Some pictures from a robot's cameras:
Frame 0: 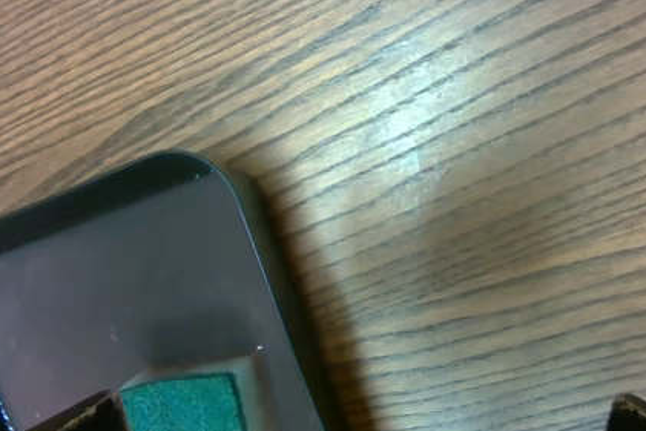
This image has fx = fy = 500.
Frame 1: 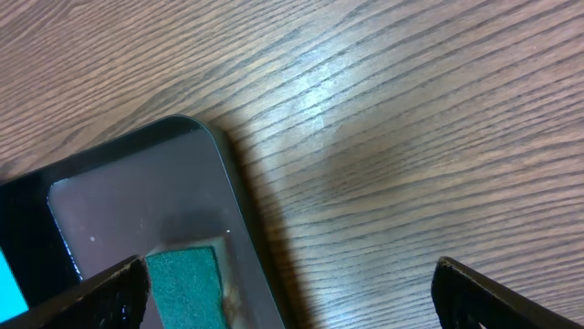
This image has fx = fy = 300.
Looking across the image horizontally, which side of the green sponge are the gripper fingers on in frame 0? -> Right.
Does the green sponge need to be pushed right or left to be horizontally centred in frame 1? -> Right.
